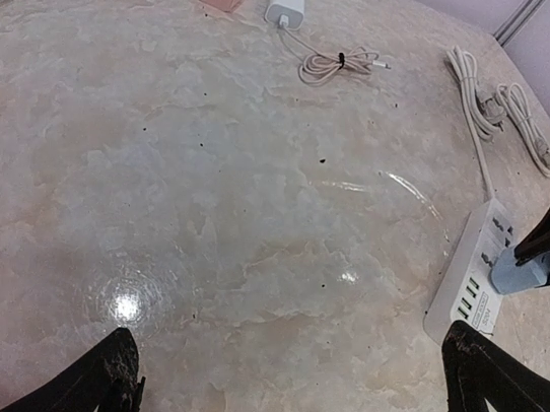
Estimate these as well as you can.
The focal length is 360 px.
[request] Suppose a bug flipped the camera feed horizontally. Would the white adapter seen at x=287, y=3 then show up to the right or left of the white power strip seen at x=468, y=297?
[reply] right
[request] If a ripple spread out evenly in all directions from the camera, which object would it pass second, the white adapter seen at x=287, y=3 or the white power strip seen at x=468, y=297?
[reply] the white adapter
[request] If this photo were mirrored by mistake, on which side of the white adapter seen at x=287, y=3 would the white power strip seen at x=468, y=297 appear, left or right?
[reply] left
